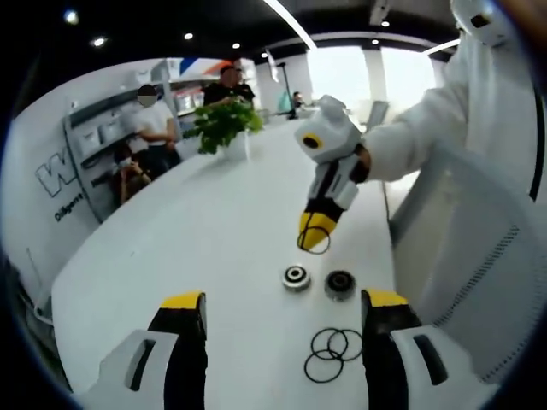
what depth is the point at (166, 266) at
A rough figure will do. roughly 317mm
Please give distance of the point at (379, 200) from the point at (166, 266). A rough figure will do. roughly 492mm
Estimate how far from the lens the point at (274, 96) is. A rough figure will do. roughly 4255mm
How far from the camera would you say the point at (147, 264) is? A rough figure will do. roughly 327mm
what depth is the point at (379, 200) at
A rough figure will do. roughly 369mm
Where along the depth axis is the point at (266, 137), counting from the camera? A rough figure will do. roughly 1151mm
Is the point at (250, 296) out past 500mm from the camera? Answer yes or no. no
